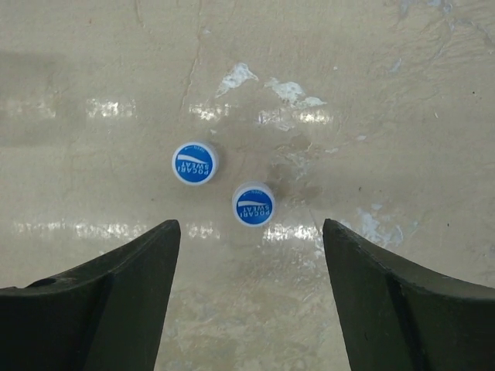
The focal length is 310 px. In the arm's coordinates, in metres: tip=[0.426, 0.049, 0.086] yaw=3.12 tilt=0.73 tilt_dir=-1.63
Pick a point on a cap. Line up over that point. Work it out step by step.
Cap: pixel (253, 200)
Where the gripper would land: (248, 204)
Error right in the image: about 0.004 m
Error up in the image: about 0.002 m
Image right, in the arm's axes = (cos(yaw), sin(yaw)) = (cos(3.12), sin(3.12)) = (-1.000, 0.022)
Image up, in the arm's axes = (-sin(yaw), cos(yaw)) = (-0.022, -1.000)
Move = error right * image right + error up * image up = 0.004 * (-1.000, 0.022) + 0.002 * (-0.022, -1.000) = (-0.004, -0.002) m
Target = tip + move = (0.426, 0.049) + (-0.004, -0.002) = (0.422, 0.047) m
Length of the move = sqrt((-0.004)^2 + (-0.002)^2) = 0.004 m
Lined up before the move (within 0.02 m)? 0.004 < 0.02, so yes
